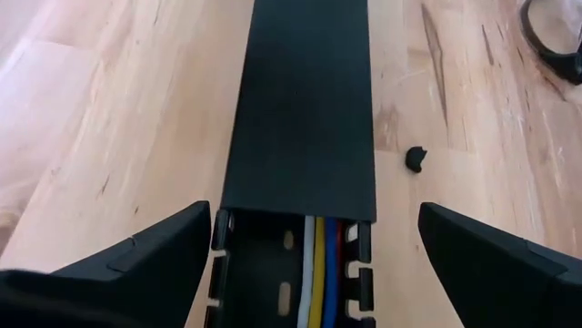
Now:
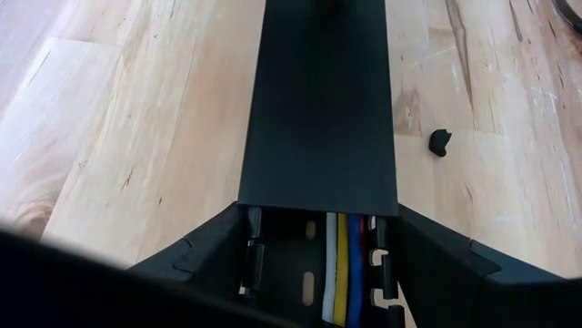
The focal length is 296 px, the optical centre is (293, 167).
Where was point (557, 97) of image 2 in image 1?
[524, 120]
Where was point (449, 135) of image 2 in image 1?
[425, 152]
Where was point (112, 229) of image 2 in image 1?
[84, 239]
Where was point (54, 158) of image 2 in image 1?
[24, 163]
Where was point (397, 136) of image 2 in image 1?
[377, 151]
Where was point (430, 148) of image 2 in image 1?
[407, 165]
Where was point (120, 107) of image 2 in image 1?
[98, 113]
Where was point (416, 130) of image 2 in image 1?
[393, 146]
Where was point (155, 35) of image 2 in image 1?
[137, 41]
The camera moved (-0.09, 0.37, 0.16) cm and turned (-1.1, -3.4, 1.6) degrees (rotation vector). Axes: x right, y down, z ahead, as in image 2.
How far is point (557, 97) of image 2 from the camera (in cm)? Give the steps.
Same point in image 1: (524, 120)
Lens distortion: small
With the camera's turn undone = (524, 120) rotated by (1.1, 3.4, -1.6) degrees = (553, 105)
Parallax in y = 105 - 97 = 8 px, too small to triangulate
Estimated depth: about 17.1 cm
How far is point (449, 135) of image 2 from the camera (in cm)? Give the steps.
Same point in image 1: (425, 152)
Lens distortion: small
With the camera's turn undone = (425, 152) rotated by (1.1, 3.4, -1.6) degrees = (446, 142)
Parallax in y = 142 - 135 = 7 px, too small to triangulate
Estimated depth: about 15.3 cm
